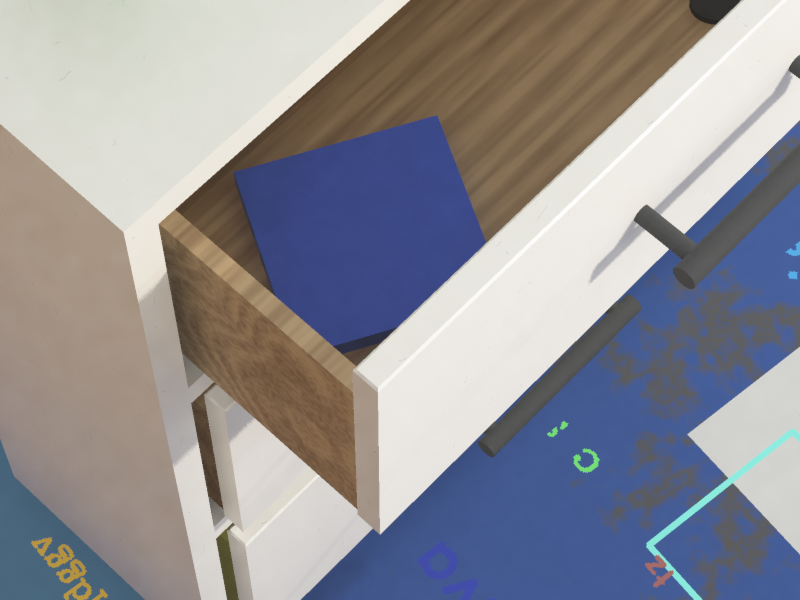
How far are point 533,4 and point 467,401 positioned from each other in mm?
215

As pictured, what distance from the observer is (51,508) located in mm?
1284

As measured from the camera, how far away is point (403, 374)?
2.723 feet

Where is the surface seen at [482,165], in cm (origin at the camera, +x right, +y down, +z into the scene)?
(3.4, -5.6, 101.3)

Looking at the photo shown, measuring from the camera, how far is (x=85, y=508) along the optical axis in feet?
3.989

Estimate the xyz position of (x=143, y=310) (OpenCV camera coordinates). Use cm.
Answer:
(-9.3, 0.4, 88.4)

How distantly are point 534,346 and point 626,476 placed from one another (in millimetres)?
379

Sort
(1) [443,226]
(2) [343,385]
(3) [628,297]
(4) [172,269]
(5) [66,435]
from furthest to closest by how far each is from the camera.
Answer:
(3) [628,297] → (5) [66,435] → (1) [443,226] → (4) [172,269] → (2) [343,385]

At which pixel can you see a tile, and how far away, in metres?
(361, 229), 0.988 metres

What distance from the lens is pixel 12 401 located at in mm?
1164

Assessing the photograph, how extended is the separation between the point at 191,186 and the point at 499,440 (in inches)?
15.78

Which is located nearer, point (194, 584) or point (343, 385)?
point (343, 385)

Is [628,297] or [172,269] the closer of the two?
[172,269]

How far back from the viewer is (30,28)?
86.5 cm

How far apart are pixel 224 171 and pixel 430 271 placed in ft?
0.322

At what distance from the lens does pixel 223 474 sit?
105.7cm

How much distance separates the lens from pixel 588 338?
4.061ft

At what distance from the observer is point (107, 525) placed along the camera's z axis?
3.952 feet
